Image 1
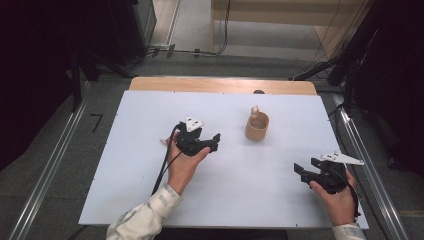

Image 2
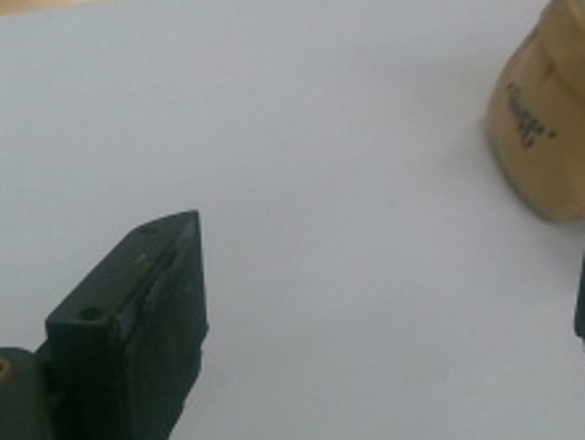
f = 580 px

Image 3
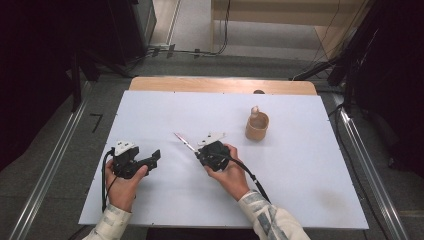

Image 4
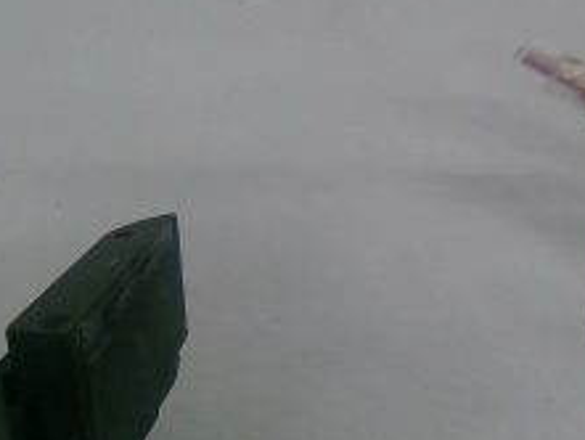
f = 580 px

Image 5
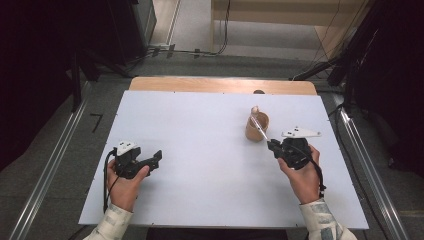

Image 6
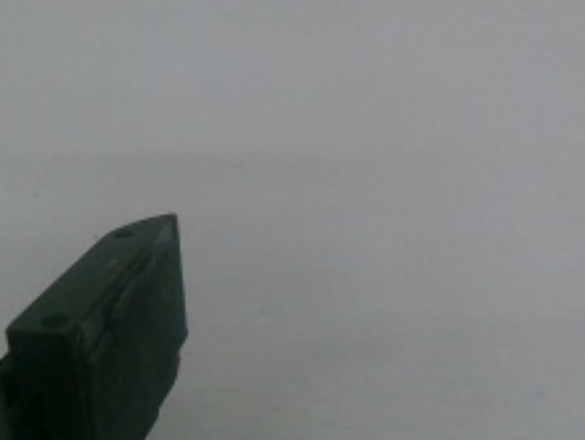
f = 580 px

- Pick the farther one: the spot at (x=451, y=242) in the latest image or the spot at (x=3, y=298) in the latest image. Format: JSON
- {"value": "spot at (x=451, y=242) in the latest image"}
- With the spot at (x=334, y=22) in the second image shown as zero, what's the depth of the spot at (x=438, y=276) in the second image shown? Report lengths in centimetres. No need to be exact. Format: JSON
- {"value_cm": -10}
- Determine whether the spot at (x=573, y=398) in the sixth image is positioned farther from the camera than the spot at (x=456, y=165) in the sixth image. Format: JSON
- {"value": false}
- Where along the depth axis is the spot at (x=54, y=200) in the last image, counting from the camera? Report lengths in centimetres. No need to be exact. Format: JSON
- {"value_cm": 16}
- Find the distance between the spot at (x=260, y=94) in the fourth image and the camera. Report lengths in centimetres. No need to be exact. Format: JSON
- {"value_cm": 20}
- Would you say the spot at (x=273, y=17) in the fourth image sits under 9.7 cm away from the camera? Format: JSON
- {"value": false}
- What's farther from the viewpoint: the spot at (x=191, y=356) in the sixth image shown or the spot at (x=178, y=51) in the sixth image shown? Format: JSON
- {"value": "spot at (x=178, y=51) in the sixth image shown"}
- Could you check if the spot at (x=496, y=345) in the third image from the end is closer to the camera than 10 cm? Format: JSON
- {"value": false}
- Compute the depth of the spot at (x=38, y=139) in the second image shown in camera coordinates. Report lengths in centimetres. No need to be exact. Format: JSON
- {"value_cm": 25}
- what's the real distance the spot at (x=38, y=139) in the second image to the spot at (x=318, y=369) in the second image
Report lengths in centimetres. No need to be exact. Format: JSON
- {"value_cm": 15}
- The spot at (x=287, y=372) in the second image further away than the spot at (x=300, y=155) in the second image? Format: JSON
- {"value": false}
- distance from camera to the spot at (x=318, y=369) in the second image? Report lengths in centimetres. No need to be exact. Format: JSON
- {"value_cm": 19}
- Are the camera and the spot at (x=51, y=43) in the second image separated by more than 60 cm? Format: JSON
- {"value": false}
